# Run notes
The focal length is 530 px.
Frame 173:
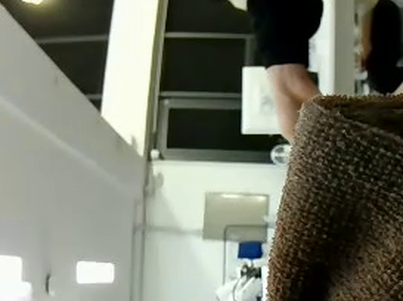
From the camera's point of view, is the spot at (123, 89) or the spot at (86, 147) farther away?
the spot at (123, 89)

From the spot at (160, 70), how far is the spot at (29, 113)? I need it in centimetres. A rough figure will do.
266 centimetres

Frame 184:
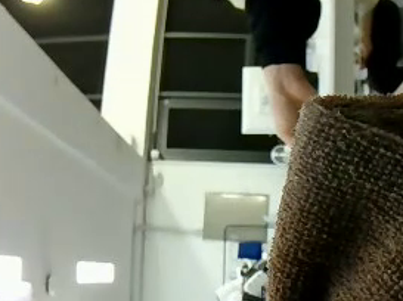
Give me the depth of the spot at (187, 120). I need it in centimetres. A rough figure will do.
578 centimetres

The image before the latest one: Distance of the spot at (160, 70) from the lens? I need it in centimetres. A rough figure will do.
583 centimetres

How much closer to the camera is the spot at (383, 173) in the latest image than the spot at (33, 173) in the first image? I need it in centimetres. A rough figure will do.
332 centimetres

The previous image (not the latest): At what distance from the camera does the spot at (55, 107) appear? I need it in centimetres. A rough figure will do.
375 centimetres

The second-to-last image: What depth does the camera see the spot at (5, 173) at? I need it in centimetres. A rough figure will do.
305 centimetres

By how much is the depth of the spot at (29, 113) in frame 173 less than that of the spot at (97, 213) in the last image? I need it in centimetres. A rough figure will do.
125 centimetres

